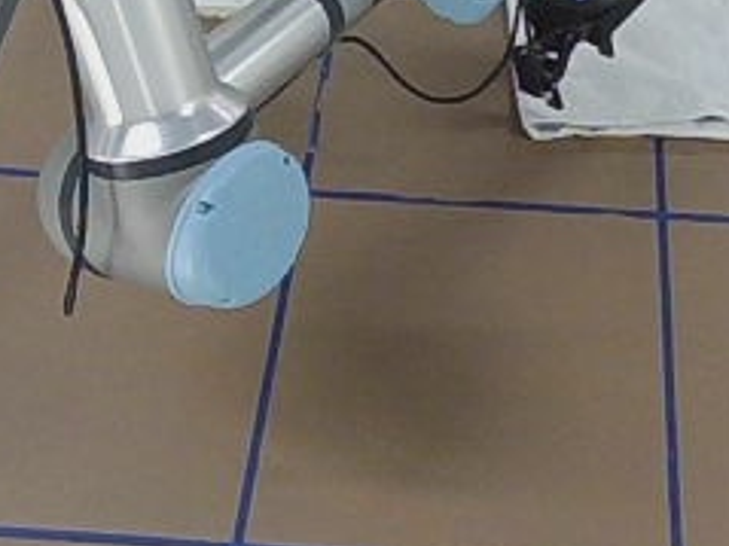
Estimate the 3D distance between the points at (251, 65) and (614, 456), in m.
0.49
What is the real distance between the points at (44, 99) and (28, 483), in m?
0.48
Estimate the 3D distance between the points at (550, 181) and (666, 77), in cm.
19.4
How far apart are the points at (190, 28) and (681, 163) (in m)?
0.70
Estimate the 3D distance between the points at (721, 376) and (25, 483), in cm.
67.7
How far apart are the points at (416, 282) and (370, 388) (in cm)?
13.0
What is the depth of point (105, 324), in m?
1.16
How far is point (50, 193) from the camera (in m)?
0.81
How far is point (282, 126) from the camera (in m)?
1.31
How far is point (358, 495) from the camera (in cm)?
105.2
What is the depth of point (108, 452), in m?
1.07
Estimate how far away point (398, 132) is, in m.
1.30
